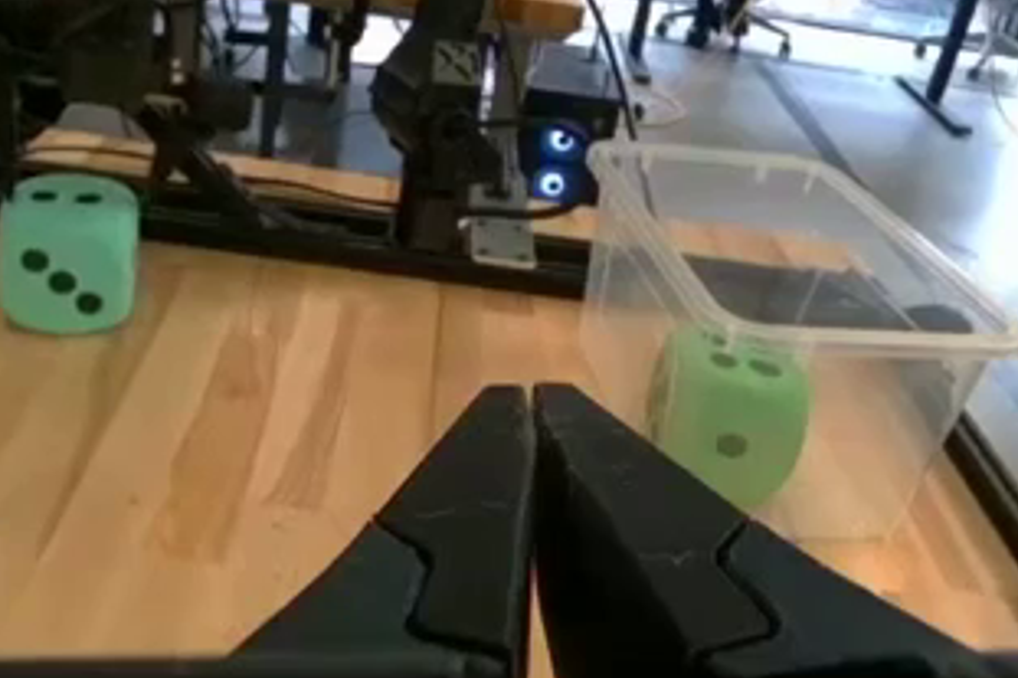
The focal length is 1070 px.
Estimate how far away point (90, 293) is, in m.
0.687
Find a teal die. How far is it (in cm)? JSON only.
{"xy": [67, 217], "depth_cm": 67.0}
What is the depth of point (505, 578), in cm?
6.6
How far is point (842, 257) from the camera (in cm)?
74.1
